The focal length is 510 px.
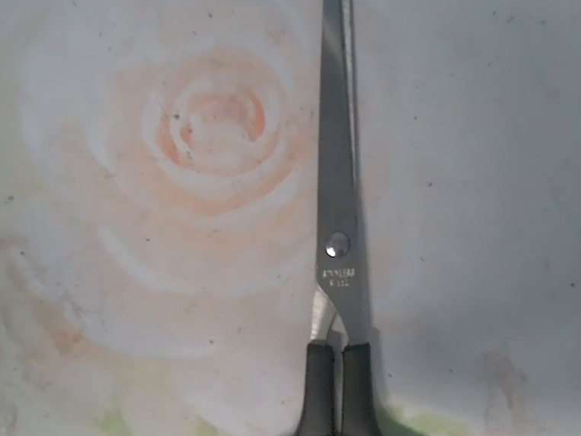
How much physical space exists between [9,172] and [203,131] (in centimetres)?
5.1

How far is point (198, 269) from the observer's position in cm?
14.0

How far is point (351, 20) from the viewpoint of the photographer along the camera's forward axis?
0.446ft

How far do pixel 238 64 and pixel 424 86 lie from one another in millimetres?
47

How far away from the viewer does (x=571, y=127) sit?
129mm

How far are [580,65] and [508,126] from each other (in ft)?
0.07

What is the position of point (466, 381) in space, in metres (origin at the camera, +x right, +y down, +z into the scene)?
(0.049, 0.042, 0.132)

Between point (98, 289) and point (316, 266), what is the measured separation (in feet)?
0.19

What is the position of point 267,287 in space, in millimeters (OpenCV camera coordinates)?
(-5, 18, 138)

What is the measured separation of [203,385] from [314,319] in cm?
3.6

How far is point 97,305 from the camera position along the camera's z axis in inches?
5.66

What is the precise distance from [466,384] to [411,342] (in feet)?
0.06

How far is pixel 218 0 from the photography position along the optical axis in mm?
140

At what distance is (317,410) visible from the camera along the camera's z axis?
133 millimetres

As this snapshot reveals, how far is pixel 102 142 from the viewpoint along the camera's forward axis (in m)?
0.14

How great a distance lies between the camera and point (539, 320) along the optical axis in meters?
0.13

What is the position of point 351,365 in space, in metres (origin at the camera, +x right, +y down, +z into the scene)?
(0.017, 0.037, 0.133)

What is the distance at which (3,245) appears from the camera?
14.7cm
